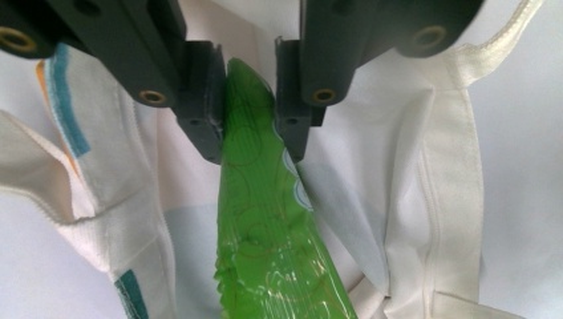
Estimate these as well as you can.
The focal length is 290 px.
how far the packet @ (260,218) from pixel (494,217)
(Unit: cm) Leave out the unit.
26.2
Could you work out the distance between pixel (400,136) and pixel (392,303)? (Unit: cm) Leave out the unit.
13.4
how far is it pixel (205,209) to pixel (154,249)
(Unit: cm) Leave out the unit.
4.4
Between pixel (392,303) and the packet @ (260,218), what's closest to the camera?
packet @ (260,218)
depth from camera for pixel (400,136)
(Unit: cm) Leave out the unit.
15.2
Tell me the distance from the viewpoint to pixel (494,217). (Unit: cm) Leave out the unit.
25.6
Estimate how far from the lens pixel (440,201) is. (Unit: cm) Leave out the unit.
17.0
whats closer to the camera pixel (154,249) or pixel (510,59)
pixel (154,249)
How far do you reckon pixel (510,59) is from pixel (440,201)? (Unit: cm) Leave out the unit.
12.7
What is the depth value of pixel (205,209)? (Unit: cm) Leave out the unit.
16.7
